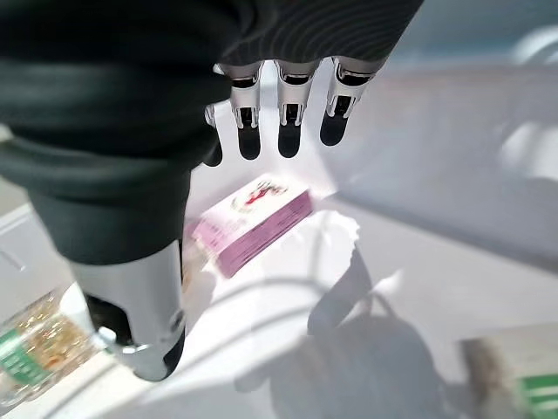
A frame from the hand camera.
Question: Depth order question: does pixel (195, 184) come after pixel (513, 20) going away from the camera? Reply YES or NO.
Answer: YES

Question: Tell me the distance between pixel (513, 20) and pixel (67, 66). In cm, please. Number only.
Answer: 14.3

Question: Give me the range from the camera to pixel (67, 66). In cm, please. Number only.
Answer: 4.1

